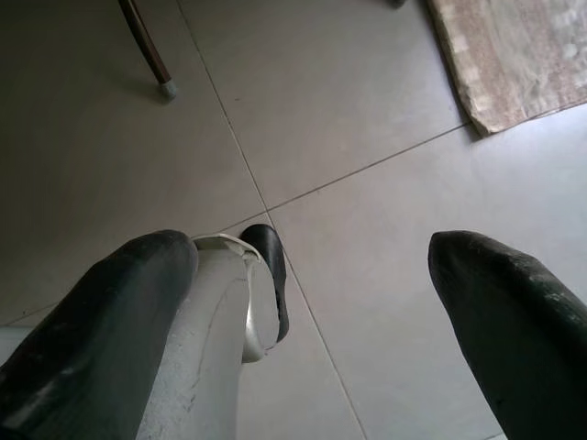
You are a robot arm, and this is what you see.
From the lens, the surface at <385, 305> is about 24.5 in away.
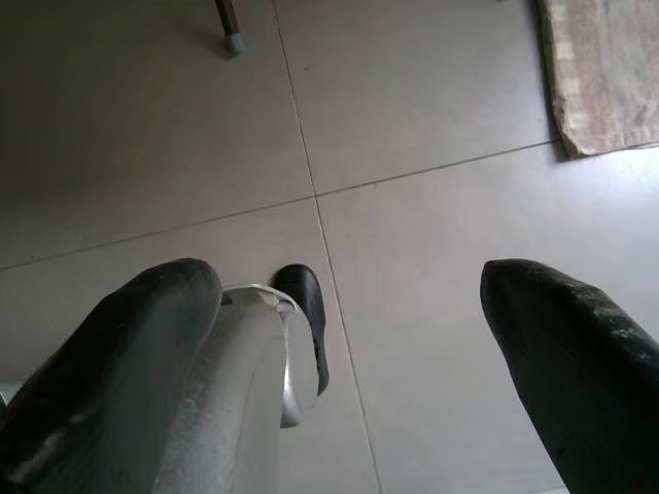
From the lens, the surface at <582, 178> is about 23.9 in away.
